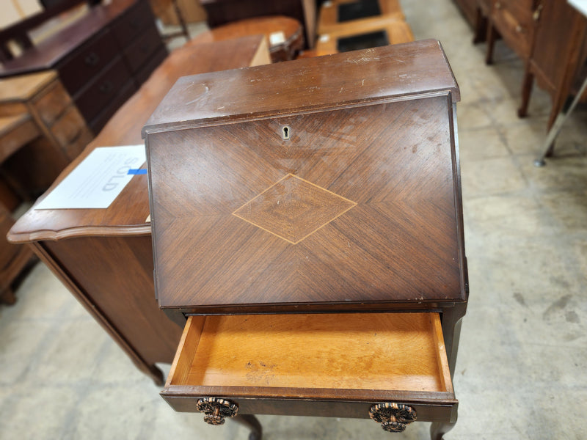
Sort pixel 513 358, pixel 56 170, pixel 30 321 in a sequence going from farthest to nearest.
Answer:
pixel 56 170 > pixel 30 321 > pixel 513 358

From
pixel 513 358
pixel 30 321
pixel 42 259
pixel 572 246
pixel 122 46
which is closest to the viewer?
pixel 42 259

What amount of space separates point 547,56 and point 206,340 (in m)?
2.37

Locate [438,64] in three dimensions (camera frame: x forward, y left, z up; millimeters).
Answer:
(923, -358, 384)

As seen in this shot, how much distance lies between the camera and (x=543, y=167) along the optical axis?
2.22m

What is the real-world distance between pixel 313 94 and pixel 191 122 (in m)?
0.33

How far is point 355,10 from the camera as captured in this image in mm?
3770

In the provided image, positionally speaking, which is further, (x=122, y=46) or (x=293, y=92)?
(x=122, y=46)

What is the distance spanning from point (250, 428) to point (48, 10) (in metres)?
3.65

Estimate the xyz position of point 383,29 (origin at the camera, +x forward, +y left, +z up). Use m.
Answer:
(3.11, -0.75, 1.59)

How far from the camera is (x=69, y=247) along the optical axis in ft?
3.92

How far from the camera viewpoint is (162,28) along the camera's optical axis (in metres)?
6.27

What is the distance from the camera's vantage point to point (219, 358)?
104 cm

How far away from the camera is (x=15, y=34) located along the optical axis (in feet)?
9.53

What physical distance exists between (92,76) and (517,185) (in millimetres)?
3207

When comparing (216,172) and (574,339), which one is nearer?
(216,172)

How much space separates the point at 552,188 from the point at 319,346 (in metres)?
1.82

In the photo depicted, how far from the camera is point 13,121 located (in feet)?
7.79

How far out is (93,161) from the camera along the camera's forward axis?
4.56ft

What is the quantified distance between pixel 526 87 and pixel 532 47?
0.94ft

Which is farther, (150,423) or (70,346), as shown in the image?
(70,346)

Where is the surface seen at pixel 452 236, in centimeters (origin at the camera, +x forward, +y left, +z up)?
(82, -35, -4)

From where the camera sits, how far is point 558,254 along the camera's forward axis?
1.80m
